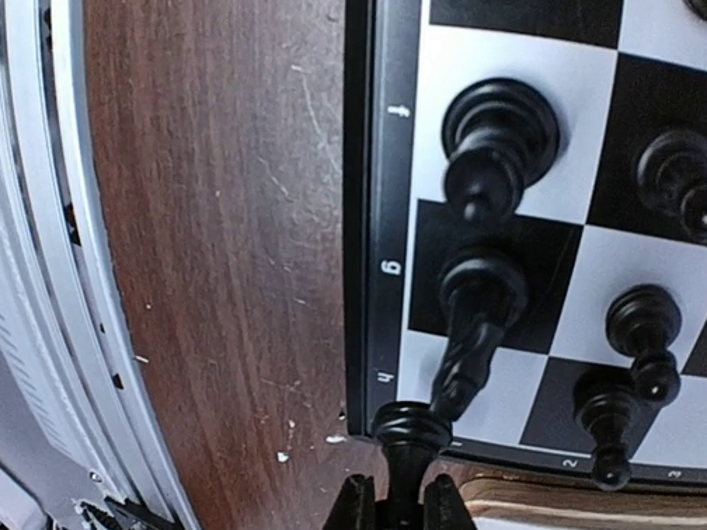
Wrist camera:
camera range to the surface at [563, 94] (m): 0.069
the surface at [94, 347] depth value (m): 0.191
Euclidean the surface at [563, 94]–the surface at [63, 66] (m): 0.140
